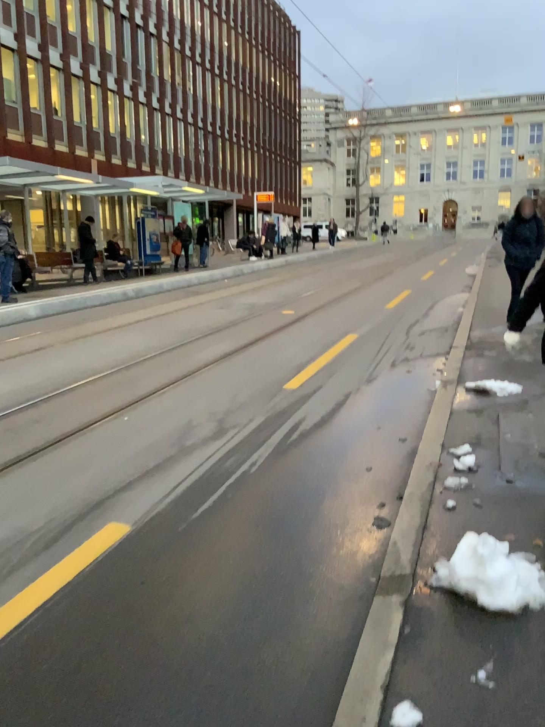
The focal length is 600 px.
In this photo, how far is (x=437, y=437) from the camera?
420cm

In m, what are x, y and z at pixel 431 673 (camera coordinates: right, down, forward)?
(0.52, 1.04, 1.97)

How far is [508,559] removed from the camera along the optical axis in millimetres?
2400

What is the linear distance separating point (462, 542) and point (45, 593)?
180 centimetres

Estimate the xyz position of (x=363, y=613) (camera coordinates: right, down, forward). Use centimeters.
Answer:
(37, 102, 240)

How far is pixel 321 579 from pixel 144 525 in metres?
1.06

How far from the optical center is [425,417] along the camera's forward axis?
15.7ft

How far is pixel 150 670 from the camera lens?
7.06 ft

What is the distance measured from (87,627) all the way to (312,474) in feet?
5.80

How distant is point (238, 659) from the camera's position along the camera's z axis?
86.4 inches

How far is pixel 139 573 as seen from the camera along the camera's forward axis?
2766 mm

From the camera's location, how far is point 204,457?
13.9ft

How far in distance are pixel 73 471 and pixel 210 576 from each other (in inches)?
66.4

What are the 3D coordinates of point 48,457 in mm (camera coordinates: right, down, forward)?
(-1599, 729, 4332)

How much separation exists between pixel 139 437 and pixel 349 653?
2.91 metres

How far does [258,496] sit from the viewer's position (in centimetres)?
354

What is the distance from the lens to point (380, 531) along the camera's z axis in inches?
120
